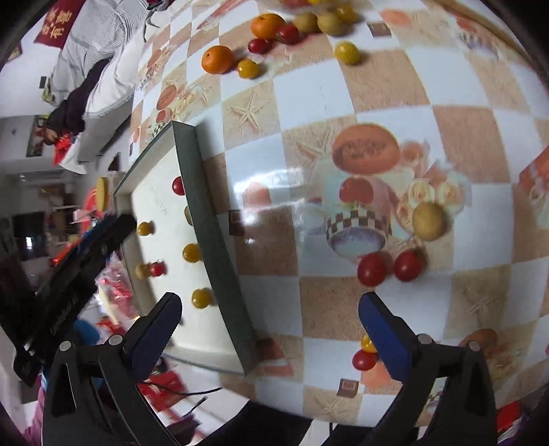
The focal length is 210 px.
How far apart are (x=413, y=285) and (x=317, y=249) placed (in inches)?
3.38

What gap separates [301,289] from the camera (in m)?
0.18

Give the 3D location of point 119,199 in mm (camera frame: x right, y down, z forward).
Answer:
(-270, -62, 306)

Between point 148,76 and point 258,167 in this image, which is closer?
point 258,167

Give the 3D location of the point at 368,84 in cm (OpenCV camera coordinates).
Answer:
(8.1, -12.2, 12.6)

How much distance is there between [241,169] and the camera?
0.648 feet

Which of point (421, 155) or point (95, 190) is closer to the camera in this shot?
point (421, 155)

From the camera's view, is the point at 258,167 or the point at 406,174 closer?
the point at 406,174

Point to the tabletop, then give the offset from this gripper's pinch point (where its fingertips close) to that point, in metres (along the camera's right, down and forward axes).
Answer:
(343, 89), offset (0.060, -0.157, 0.008)

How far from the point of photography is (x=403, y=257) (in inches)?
4.83

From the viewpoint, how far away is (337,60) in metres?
0.13

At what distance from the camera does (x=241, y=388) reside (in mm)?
234

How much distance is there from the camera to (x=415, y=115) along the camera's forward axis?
0.11 meters

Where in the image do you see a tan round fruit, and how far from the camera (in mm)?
(429, 221), 107 mm

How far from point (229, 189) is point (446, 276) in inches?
8.34

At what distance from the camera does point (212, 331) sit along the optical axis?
0.25 metres

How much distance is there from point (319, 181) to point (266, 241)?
0.237ft

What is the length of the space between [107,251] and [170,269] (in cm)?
15.2

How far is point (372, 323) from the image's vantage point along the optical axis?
8.6cm
